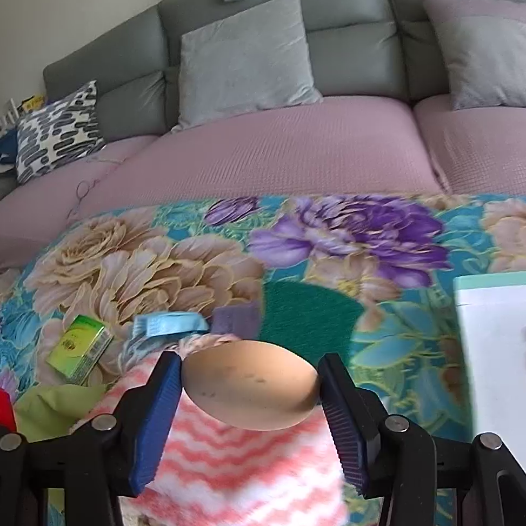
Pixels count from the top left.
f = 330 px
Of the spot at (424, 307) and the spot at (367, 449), the spot at (424, 307) is lower.
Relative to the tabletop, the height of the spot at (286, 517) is 1.2 in.
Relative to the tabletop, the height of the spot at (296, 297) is 1.5 in.
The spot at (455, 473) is 4.5 in above the tabletop.
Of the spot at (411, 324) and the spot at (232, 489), the spot at (232, 489) is higher.
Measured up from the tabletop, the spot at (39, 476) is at 5.5 in.
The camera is 7.9 in above the tabletop.
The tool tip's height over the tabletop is 3.7 in.
